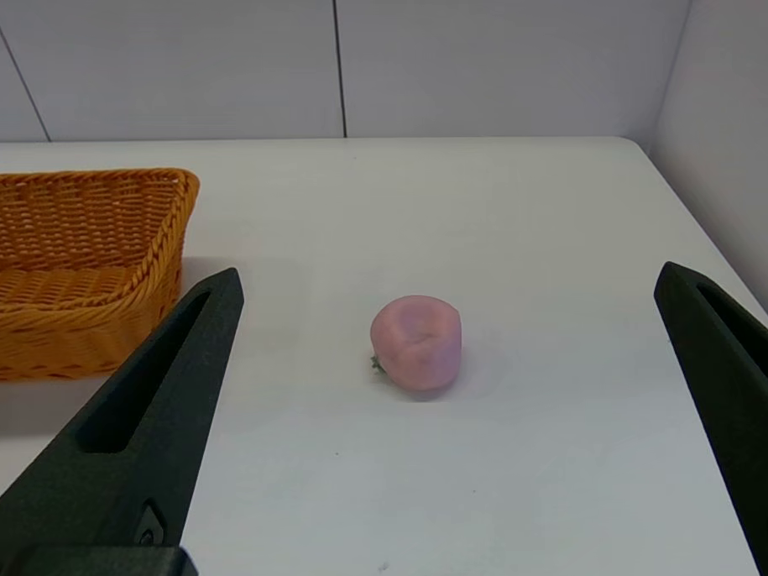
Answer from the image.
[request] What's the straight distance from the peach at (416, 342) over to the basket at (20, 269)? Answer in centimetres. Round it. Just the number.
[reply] 38
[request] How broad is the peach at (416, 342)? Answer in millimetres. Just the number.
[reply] 57
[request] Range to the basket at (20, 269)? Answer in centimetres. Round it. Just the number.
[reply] 48
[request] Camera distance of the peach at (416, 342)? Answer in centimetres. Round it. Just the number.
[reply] 34
